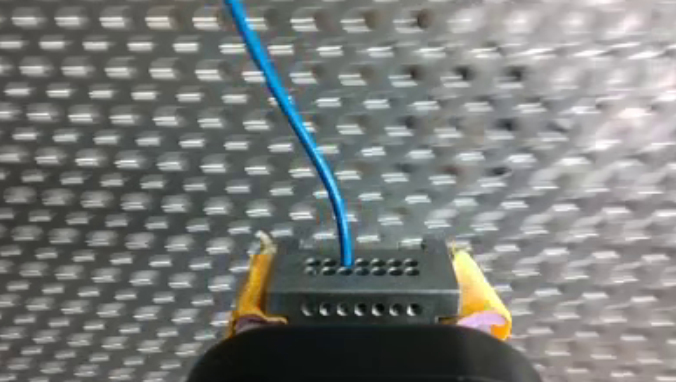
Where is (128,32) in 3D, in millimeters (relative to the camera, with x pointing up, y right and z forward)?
(66, -87, 222)

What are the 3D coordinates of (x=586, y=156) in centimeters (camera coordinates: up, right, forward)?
(1.4, 9.8, 20.7)

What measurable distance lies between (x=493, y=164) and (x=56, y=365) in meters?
0.254

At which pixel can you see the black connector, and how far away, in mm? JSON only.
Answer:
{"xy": [362, 292], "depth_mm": 113}

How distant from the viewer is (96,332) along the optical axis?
0.279m

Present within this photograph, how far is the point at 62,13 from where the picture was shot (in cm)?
22.4

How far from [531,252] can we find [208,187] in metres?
0.146

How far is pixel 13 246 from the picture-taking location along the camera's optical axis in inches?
10.59

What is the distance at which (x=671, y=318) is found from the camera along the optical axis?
0.735ft

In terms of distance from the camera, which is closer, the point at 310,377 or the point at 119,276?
the point at 310,377

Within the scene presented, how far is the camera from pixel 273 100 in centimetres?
22.1

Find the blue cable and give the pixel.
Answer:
[289, 114]

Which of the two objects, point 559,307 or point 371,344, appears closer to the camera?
point 371,344

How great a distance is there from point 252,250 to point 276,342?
0.169 metres

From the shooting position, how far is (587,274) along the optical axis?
0.224 metres

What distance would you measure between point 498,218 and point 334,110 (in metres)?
0.083

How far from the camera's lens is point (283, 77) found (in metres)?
0.217

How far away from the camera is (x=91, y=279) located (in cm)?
26.8

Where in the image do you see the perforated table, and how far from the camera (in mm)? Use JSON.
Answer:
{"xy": [547, 150], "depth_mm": 209}

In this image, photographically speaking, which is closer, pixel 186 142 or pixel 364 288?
pixel 364 288
